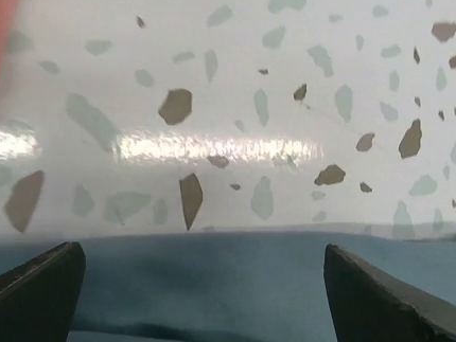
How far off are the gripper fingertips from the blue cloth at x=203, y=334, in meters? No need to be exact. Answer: 0.07
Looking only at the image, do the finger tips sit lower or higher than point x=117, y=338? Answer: higher
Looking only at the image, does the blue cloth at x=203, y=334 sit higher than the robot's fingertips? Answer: no
